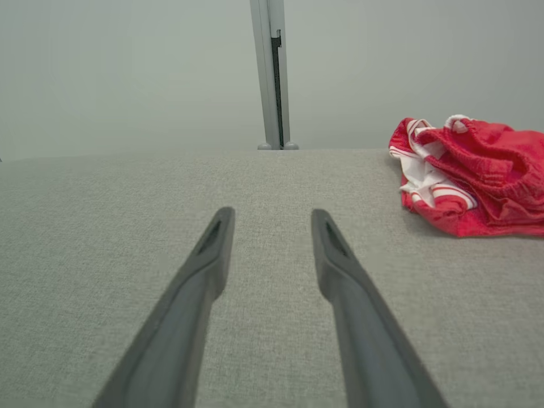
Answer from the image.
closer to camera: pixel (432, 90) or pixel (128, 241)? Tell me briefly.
The closer one is pixel (128, 241).

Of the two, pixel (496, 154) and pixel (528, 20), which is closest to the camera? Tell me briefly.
Pixel (496, 154), by the look of it.

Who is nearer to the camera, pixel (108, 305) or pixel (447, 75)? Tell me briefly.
Looks like pixel (108, 305).

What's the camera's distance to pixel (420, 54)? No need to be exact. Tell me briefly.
I'd estimate 22 inches.

